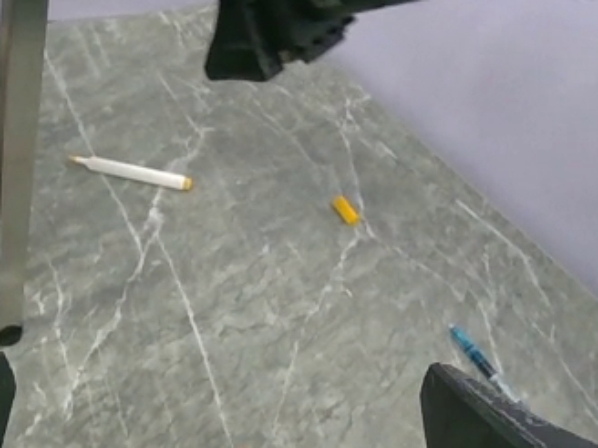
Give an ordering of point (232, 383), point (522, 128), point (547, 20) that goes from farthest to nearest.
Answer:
point (522, 128) > point (547, 20) > point (232, 383)

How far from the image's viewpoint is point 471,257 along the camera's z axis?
0.749m

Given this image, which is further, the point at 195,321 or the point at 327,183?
the point at 327,183

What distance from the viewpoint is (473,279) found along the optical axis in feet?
2.383

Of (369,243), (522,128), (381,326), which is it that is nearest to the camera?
(381,326)

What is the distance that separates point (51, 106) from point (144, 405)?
1.084ft

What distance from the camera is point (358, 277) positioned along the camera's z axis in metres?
0.668

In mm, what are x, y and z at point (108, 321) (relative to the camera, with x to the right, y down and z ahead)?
(-147, 75, 537)

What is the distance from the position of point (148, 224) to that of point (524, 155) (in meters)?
0.451

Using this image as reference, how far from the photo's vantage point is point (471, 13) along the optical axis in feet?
2.732

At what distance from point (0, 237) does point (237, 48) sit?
0.685 ft

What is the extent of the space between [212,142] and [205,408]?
306 mm

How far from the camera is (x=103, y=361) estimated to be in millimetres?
510

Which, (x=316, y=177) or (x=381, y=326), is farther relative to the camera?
(x=316, y=177)

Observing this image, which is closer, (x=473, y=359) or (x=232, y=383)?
(x=232, y=383)

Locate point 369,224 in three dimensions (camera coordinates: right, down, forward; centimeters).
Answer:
(6.9, 0.2, 72.6)

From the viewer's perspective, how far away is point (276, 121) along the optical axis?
79.1 centimetres

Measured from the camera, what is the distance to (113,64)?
2.490 feet

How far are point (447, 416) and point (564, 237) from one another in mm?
757

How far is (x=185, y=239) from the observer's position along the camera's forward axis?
0.623 meters

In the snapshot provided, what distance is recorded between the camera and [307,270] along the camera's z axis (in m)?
0.651

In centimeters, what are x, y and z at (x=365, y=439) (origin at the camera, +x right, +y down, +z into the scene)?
(5.1, 16.8, 54.6)

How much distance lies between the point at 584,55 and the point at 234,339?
0.473 metres
